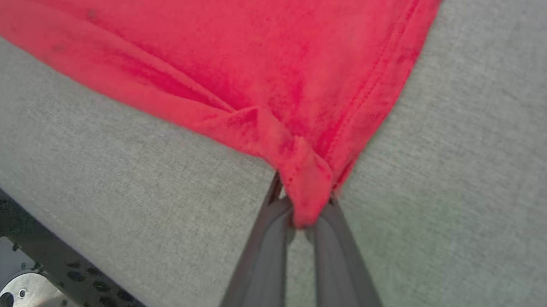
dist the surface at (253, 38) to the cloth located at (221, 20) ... 0.8 inches.
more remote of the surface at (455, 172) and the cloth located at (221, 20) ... The cloth located at (221, 20).
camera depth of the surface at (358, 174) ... 4.9 inches.
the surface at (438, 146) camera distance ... 4.7 inches.
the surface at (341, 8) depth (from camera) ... 5.2 inches.
